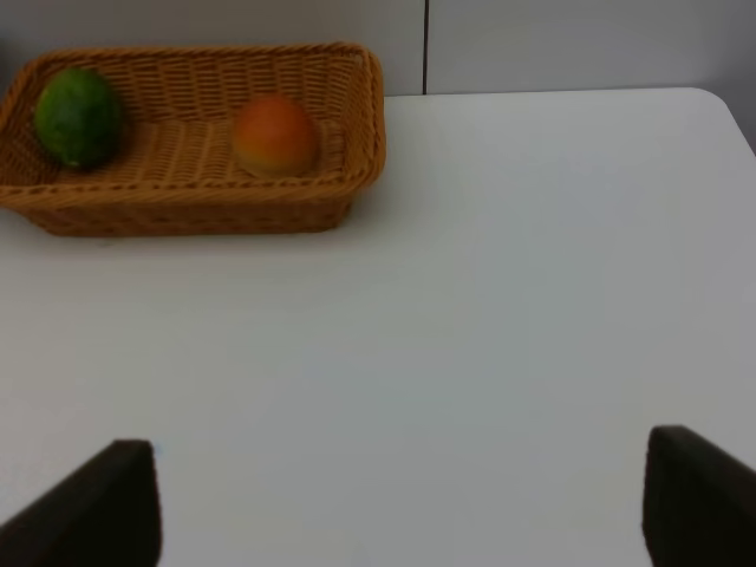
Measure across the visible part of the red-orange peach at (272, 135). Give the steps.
Real span ~ 6.5 cm
Edges: (233, 135), (317, 135)
Span in pixels = 317 - 233 = 84 px
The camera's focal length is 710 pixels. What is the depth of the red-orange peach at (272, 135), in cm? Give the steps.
Distance = focal length * real span / span in pixels = 710 * 6.5 / 84 = 54.9 cm
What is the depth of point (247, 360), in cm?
46.0
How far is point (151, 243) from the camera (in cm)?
54.2
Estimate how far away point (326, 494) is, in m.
0.39
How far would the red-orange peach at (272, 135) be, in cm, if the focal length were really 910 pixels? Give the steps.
Distance = focal length * real span / span in pixels = 910 * 6.5 / 84 = 70.4 cm
